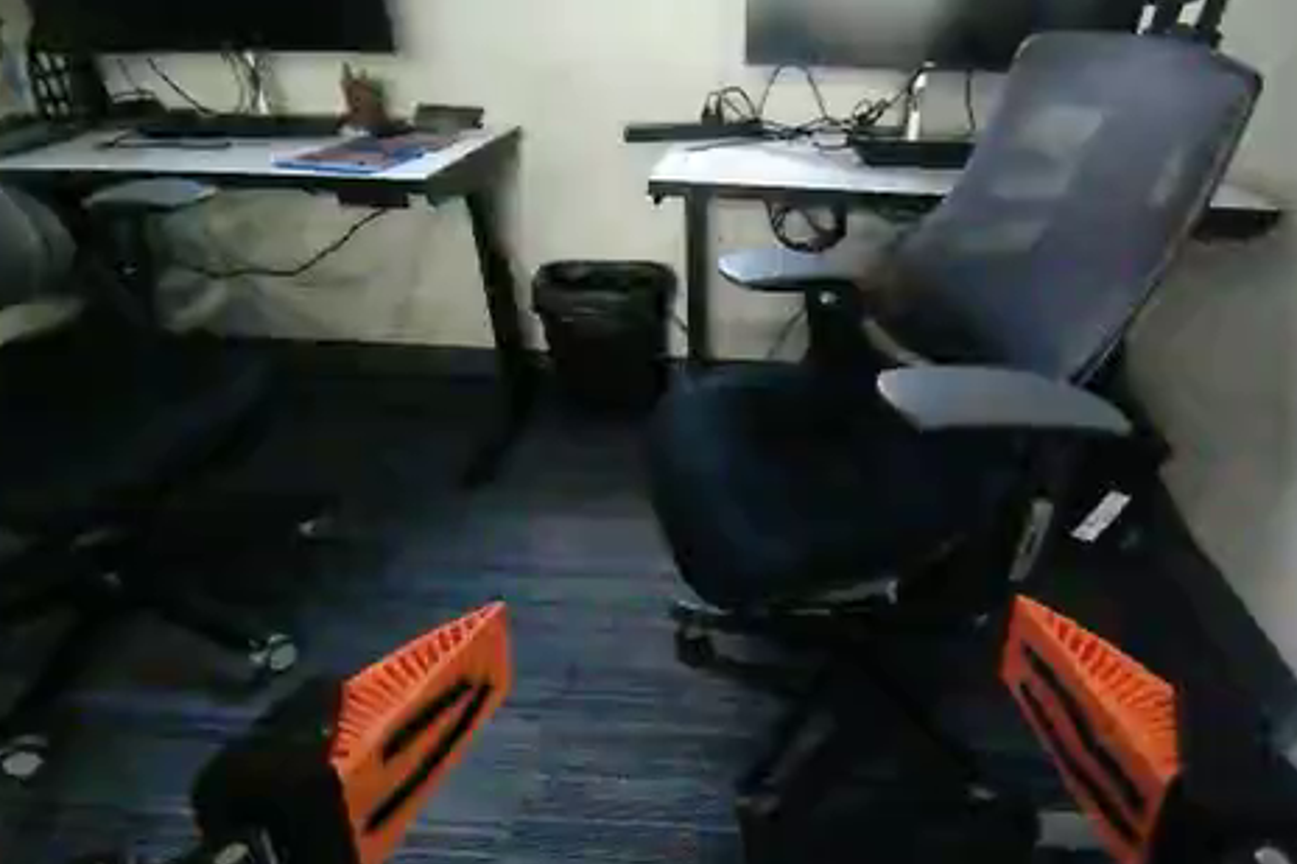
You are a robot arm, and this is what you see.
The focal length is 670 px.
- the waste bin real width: 34 cm.
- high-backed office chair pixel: (x=1071, y=188)
